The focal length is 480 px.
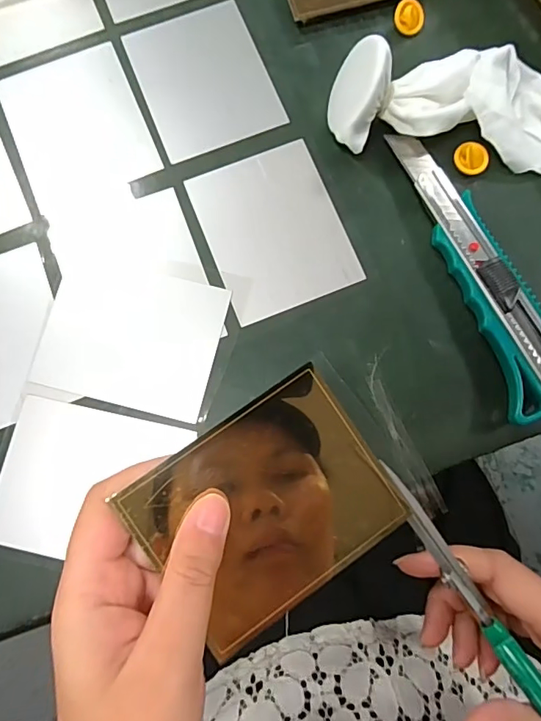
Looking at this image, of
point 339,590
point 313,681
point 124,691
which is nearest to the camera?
point 124,691

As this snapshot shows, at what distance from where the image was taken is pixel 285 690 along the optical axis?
12.36 inches

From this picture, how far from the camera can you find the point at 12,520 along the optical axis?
27.1cm

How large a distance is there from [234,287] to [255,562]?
213 mm

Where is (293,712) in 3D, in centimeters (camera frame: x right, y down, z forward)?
(1.4, 21.6, 30.3)

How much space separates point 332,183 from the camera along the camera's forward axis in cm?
29.3

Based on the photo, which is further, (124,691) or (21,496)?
(21,496)

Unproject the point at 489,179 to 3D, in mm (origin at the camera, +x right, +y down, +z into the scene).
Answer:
(137, -113, 292)

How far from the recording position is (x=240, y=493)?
39.7cm

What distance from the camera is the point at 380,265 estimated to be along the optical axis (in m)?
0.28

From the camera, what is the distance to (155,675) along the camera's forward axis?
16.7cm

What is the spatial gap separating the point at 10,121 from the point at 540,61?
346 mm

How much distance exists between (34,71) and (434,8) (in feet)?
0.88

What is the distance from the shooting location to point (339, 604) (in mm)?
354

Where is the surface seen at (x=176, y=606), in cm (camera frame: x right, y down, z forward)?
(-3.3, 8.7, 17.4)

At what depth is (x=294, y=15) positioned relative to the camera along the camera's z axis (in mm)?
304

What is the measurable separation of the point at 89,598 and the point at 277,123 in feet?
0.90

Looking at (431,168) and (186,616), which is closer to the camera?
(186,616)

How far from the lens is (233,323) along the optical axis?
28.0cm

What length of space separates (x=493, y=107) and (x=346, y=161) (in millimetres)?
89

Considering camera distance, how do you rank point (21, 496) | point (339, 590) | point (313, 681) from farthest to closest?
point (339, 590) → point (313, 681) → point (21, 496)

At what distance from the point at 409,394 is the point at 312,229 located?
0.11 metres

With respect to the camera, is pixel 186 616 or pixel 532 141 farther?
pixel 532 141
